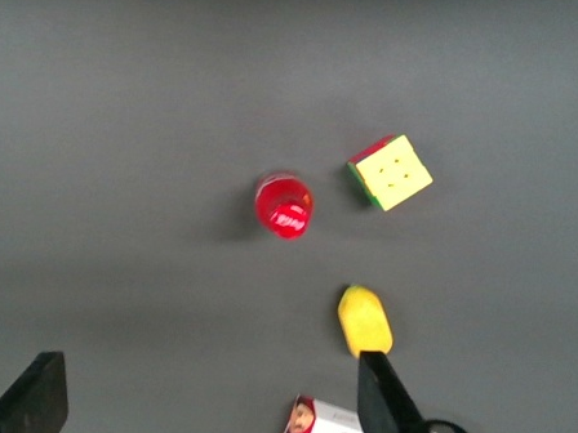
**Question:** Going by the picture, should the cube located at (390, 173) be shifted right or left to make it more off-centre?
**Answer:** Right.

**Question:** When swapping the coke bottle located at (284, 208) and the cube located at (390, 173), which object travels toward the right of the frame: the cube located at (390, 173) or the coke bottle located at (284, 208)?
**Answer:** The coke bottle.

